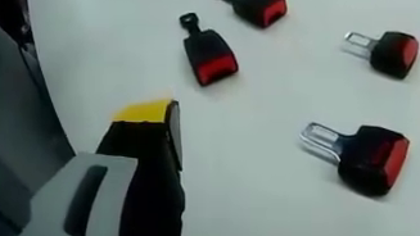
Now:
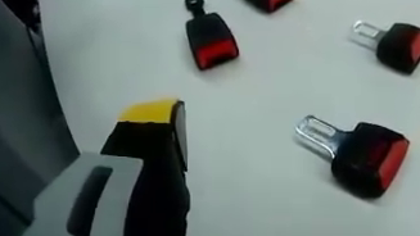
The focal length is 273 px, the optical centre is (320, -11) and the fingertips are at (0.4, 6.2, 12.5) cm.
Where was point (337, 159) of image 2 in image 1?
[343, 161]
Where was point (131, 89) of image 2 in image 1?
[127, 99]
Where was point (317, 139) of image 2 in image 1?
[322, 144]
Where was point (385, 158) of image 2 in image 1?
[389, 157]
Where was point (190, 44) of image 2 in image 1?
[190, 61]
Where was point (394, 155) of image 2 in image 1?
[397, 154]
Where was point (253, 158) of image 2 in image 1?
[260, 166]
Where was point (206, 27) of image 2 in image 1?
[204, 44]
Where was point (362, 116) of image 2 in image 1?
[363, 119]
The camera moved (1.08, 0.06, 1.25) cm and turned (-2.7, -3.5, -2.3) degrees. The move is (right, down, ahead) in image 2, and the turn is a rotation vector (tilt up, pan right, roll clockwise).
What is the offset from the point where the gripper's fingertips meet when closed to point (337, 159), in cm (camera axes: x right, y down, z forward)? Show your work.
In image 1: (343, 161)
Lens distortion: significant, but it mostly cancels in the depth
Corrected for the turn = (343, 161) rotated by (2.7, 3.5, 2.3) degrees = (352, 146)
Shift in x = 352 - 337 = 15 px
Pixels from centre = 352 - 320 = 32 px
Depth = (focal length * move right - pixels from centre * move ahead) / shift = (273 * 1.08 - 32 * 1.25) / 15 = (294.84 - 40) / 15 = 254.84 / 15 = 17.0 cm
Right of the camera ≈ 1.3 cm
Down from the camera ≈ 12.4 cm
From the fingertips = (right, down, depth) - fingertips = (1.3, 12.4, 17.0) - (0.4, 6.2, 12.5) = (0.9, 6.2, 4.5) cm
Is that point where the fingertips would close? no
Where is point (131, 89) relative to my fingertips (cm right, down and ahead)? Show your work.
In image 1: (127, 99)
Lens distortion: too large to triangulate
Depth by eye ≈ 23.3 cm
Right of the camera ≈ -20.9 cm
Down from the camera ≈ 11.1 cm
From the fingertips = (right, down, depth) - fingertips = (-20.9, 11.1, 23.3) - (0.4, 6.2, 12.5) = (-21.3, 4.9, 10.8) cm
Is that point where the fingertips would close? no
